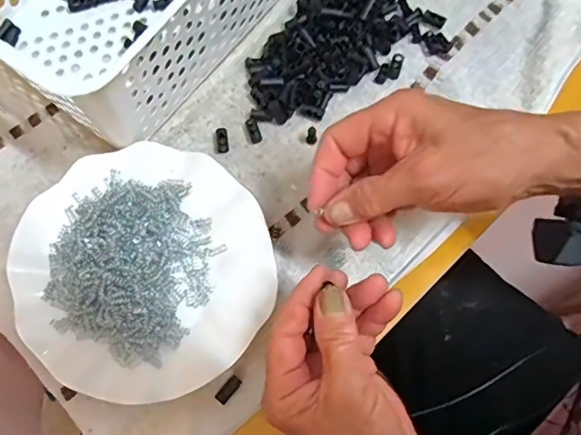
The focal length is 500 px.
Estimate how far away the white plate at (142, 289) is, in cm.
36.7
